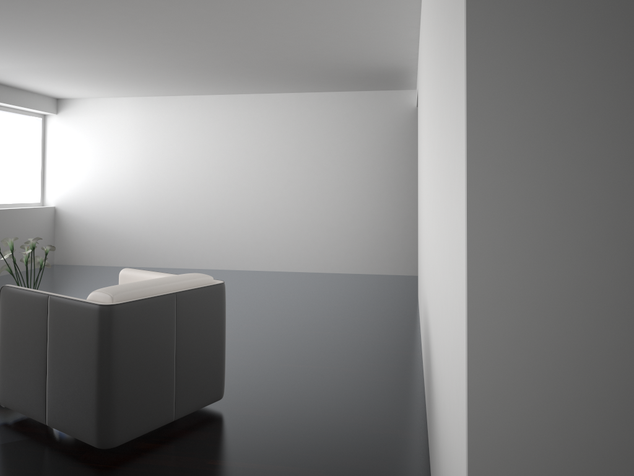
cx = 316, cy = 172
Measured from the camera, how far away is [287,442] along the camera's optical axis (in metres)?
2.50

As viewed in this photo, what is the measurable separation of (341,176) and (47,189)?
14.7 ft

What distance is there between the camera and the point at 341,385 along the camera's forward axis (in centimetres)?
321

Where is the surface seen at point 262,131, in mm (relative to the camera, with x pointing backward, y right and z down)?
(-7718, -767, -577)

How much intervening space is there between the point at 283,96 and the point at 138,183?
250 cm

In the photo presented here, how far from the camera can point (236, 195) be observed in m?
7.76

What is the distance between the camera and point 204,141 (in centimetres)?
786

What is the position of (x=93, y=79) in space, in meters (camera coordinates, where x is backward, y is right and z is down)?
(-6.78, -2.77, -1.15)

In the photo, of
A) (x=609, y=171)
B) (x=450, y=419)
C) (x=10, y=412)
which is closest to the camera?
(x=609, y=171)

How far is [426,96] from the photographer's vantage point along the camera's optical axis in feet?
9.32

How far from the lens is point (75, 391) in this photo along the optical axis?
7.90ft

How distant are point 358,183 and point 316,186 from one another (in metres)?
0.59

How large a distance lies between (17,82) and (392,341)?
5.80 m

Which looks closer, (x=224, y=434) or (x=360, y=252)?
(x=224, y=434)

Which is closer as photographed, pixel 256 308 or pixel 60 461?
pixel 60 461

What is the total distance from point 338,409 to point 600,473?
2.26m

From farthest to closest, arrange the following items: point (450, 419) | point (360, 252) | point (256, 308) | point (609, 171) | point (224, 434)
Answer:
point (360, 252) → point (256, 308) → point (224, 434) → point (450, 419) → point (609, 171)

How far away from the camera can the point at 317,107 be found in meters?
7.59

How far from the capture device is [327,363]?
362 centimetres

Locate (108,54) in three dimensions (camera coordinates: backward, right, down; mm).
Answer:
(-5511, -2112, -1188)

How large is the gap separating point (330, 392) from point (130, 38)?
3.52 m

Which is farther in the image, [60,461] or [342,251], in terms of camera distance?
[342,251]

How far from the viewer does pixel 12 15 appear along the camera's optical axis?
4.25 meters
